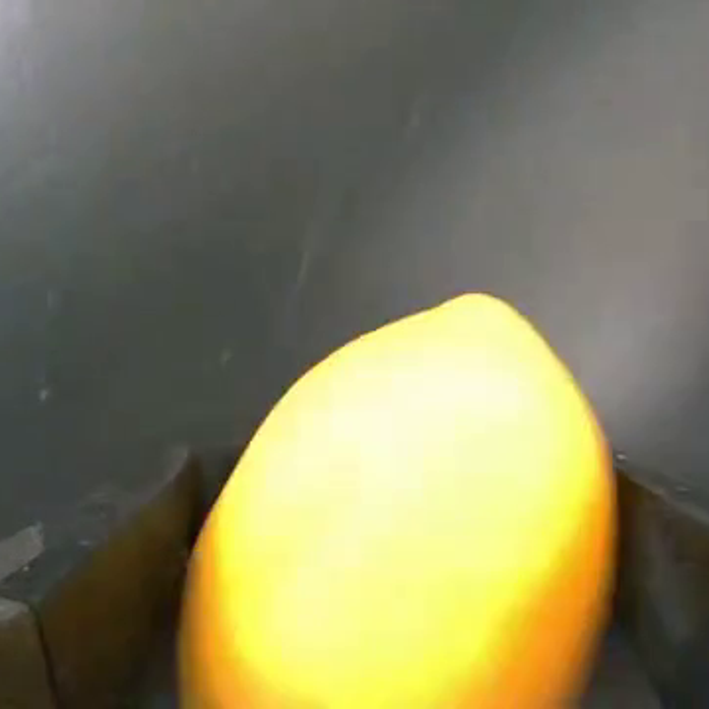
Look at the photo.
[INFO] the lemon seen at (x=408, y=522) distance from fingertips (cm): 2.4
